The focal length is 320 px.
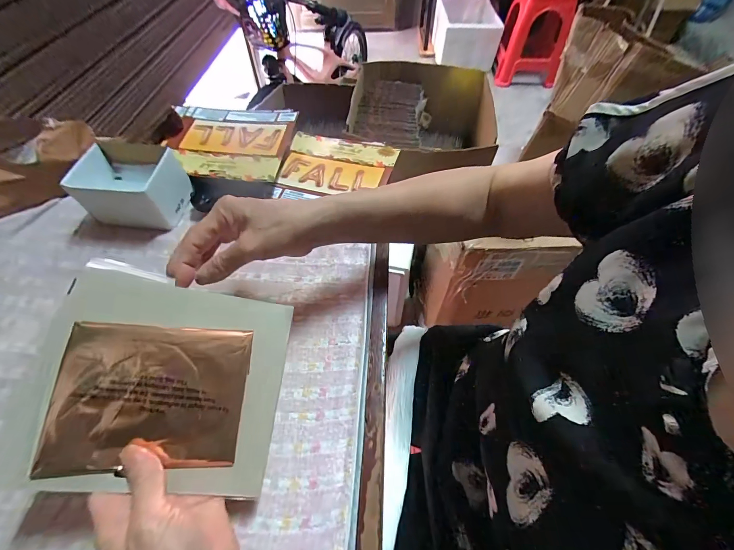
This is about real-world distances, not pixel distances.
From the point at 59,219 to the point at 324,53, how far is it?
1396mm

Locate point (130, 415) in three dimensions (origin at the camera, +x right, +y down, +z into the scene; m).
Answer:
(-0.190, 0.113, 0.260)

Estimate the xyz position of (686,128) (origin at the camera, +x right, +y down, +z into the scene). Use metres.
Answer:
(0.201, -0.092, 0.205)

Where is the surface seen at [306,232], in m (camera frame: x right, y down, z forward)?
(-0.058, -0.041, 0.308)

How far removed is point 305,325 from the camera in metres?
0.40

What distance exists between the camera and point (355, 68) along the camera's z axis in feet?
5.72

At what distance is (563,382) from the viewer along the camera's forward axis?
0.765ft

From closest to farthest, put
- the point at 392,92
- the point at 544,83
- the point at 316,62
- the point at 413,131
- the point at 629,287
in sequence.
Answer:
the point at 629,287, the point at 413,131, the point at 392,92, the point at 316,62, the point at 544,83

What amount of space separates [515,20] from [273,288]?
2.65m

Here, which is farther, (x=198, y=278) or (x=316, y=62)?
(x=316, y=62)

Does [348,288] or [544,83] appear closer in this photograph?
[348,288]

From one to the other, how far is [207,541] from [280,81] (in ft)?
4.99

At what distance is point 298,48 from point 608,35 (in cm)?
111.4

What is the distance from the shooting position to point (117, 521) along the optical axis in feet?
0.76

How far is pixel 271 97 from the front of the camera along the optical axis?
114.8 centimetres

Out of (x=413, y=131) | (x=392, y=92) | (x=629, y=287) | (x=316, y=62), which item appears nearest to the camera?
(x=629, y=287)

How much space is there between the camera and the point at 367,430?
32.0cm

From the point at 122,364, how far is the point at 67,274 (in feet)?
0.89

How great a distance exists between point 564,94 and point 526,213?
1190 mm

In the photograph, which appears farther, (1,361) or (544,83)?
(544,83)

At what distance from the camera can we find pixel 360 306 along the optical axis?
405 millimetres

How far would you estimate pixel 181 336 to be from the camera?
286mm

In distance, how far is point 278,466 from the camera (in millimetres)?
313
